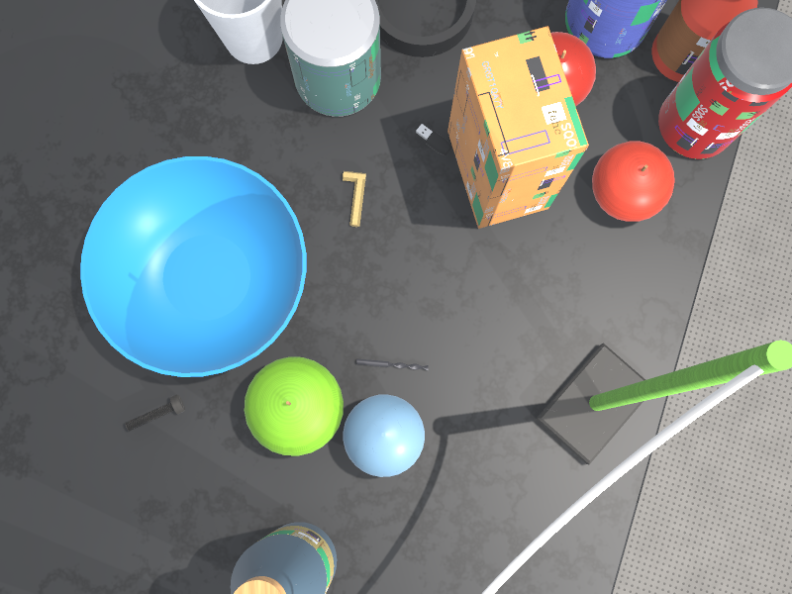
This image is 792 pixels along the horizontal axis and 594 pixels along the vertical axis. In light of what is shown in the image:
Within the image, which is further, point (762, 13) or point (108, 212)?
point (108, 212)

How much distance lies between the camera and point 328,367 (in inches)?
29.64

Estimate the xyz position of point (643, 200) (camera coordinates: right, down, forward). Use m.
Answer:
(0.193, -0.075, 0.724)

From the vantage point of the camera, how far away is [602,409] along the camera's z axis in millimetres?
711

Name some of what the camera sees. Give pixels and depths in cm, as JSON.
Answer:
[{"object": "hex key", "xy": [356, 195], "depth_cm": 77.0}, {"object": "bolt", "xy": [157, 413], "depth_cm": 73.5}]

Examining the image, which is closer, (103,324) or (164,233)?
(103,324)

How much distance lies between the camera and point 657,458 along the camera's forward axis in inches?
66.09

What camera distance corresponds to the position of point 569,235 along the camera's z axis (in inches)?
30.42

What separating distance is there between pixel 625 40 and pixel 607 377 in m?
0.28

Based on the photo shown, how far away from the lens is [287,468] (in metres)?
0.74

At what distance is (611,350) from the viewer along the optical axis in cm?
74.2

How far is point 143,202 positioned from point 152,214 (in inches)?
0.56

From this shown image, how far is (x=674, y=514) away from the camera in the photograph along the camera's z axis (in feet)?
5.45

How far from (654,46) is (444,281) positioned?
0.895 feet

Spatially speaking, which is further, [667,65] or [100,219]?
[667,65]

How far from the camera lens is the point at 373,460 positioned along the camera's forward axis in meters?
0.69

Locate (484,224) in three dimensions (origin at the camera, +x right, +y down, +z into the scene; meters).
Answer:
(0.073, -0.060, 0.762)

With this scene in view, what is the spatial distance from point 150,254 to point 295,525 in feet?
0.82
